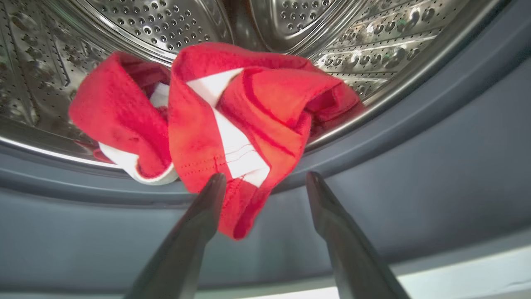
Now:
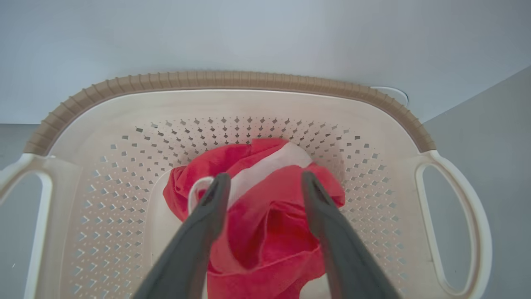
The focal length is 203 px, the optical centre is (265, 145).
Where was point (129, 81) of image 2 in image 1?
out of view
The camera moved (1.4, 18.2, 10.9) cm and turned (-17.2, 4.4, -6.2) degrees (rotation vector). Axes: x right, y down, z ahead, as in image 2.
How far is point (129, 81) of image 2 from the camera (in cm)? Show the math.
In image 1: out of view, so can't triangulate
Depth ≈ 14.0 cm
